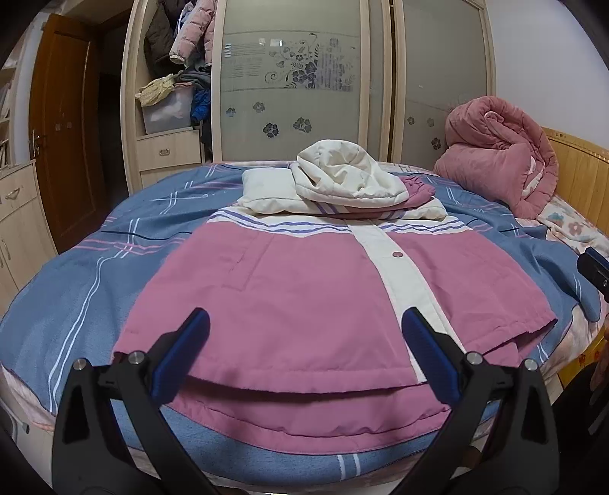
real distance point (465, 82) to point (345, 197) = 151.5 cm
distance from camera to point (435, 341) = 7.7 cm
distance between point (412, 162) and point (361, 435) = 141.8 cm
dist point (286, 235) to point (435, 341) = 28.8 cm
farther item, point (345, 197) vs point (422, 311) = Point (345, 197)
distance from camera to point (286, 235) = 35.0 cm
